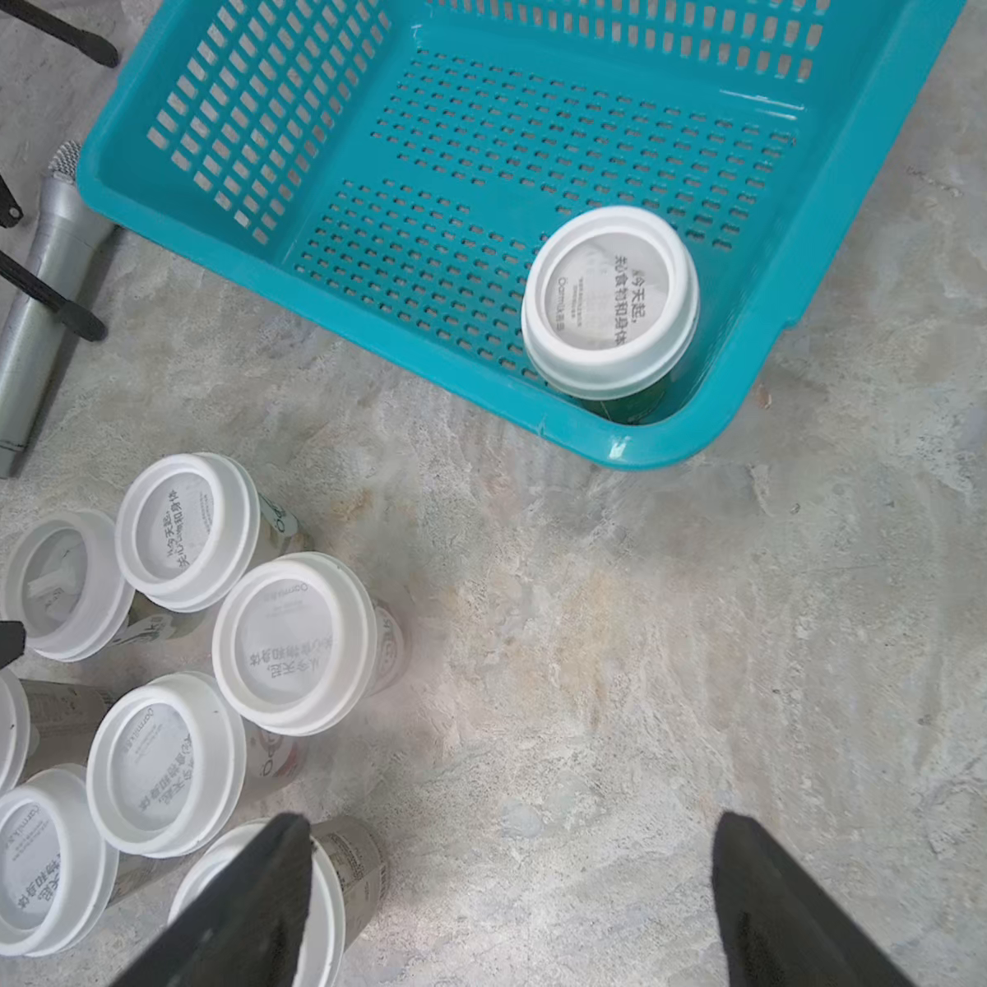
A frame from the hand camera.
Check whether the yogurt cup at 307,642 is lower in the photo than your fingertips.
no
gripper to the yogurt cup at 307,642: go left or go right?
left
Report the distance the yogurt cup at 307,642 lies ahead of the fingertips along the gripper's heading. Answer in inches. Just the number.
5.0
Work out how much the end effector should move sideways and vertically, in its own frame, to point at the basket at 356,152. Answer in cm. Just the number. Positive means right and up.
-11.2, 12.8
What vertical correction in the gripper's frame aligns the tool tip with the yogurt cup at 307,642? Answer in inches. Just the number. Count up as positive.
-2.4
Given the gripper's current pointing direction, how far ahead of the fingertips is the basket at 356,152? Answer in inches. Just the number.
15.1
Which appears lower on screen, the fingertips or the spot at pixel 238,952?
the spot at pixel 238,952
